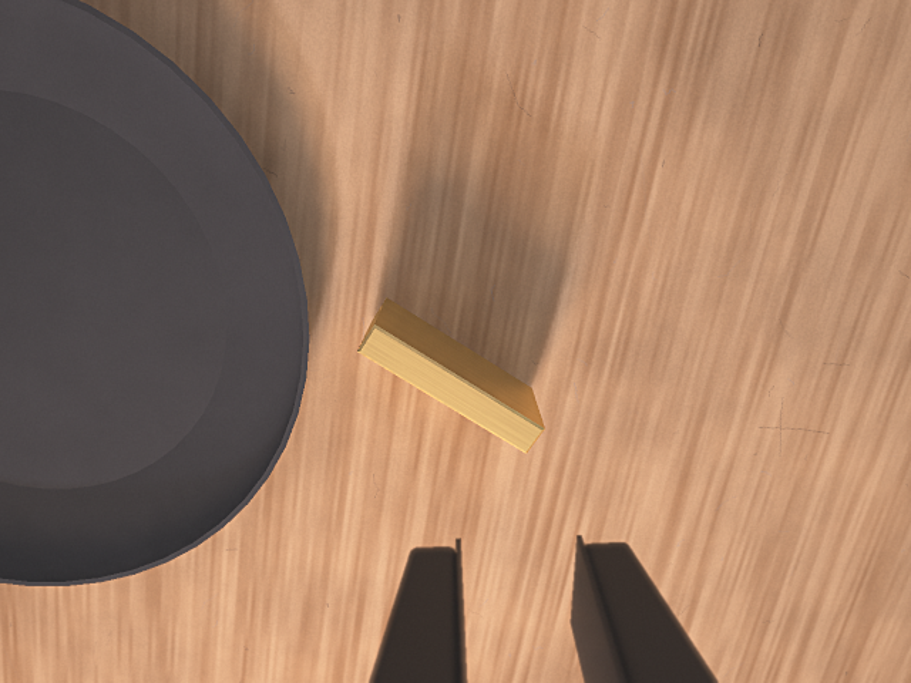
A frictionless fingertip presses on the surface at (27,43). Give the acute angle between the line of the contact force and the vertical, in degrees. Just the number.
20
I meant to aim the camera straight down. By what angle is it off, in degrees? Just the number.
17
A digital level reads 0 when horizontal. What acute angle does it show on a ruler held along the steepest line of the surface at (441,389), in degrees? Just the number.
1
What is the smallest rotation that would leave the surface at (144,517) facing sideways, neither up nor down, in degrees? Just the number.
69
